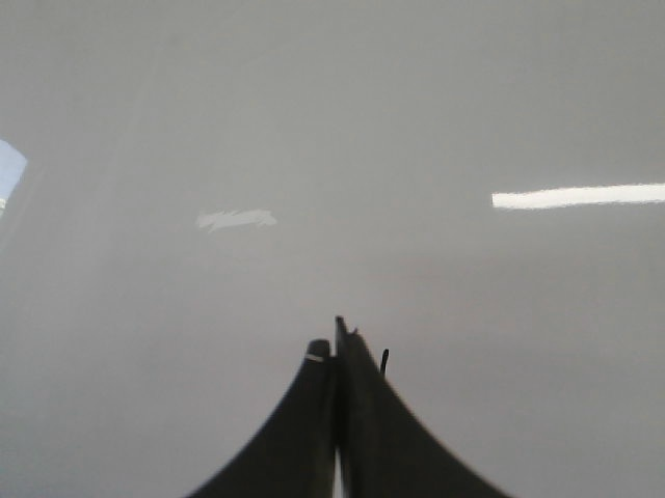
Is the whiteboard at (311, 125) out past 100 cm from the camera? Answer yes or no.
No.
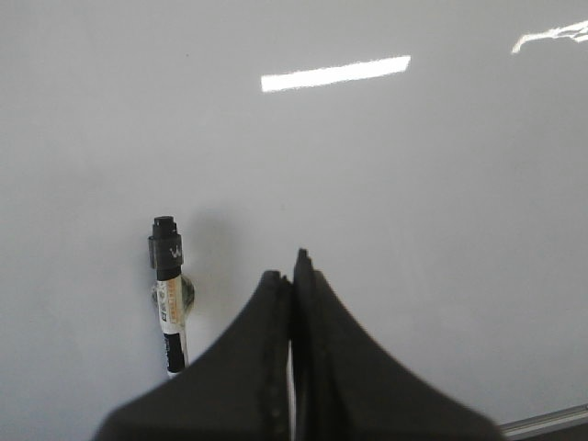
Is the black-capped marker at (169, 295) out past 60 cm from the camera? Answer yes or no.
No.
